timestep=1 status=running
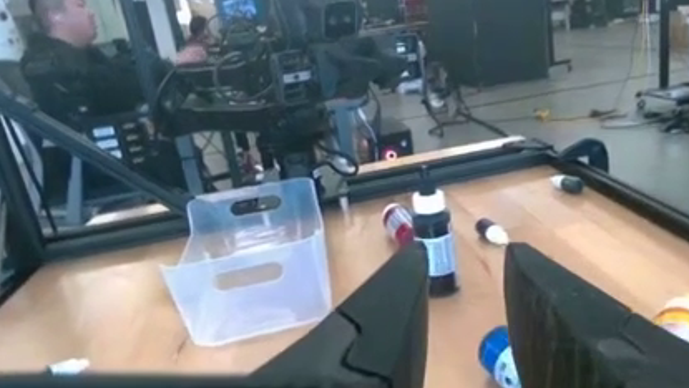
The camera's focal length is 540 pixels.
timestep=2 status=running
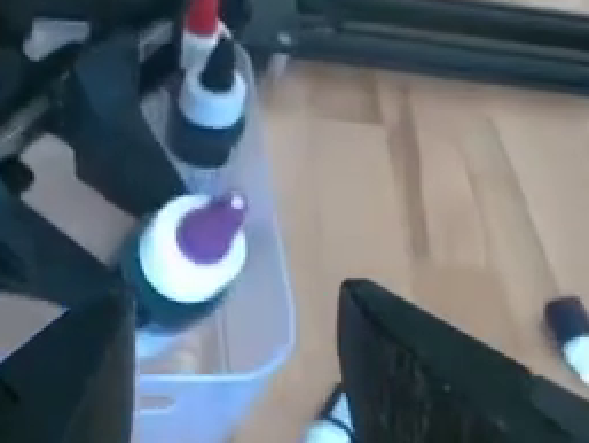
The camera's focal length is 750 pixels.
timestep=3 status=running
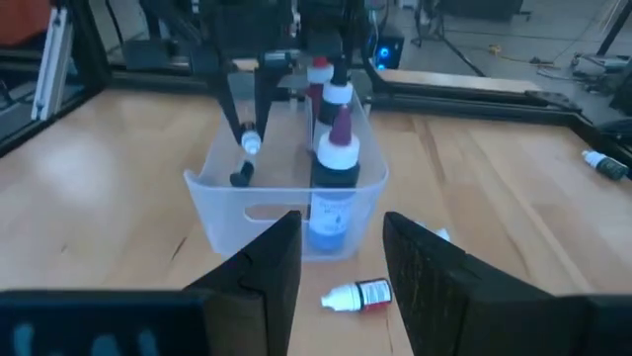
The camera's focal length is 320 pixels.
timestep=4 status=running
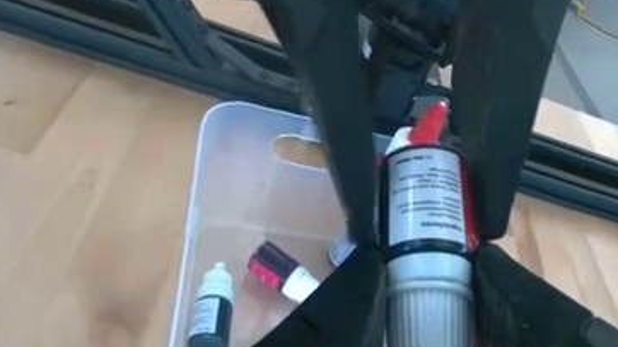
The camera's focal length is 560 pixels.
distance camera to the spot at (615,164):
50 cm
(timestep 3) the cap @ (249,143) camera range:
30 cm
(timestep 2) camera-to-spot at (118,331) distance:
8 cm
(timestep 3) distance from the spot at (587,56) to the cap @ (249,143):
450 cm
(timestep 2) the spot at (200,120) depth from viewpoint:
32 cm
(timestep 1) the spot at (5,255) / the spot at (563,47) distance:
496 cm
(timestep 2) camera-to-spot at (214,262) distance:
20 cm
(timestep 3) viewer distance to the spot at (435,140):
42 cm
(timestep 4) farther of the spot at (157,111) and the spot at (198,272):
the spot at (157,111)
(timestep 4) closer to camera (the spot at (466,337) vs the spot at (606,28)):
the spot at (466,337)
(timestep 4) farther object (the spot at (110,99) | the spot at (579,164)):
the spot at (579,164)
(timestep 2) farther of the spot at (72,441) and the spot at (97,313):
the spot at (97,313)
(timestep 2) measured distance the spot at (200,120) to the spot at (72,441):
26 cm
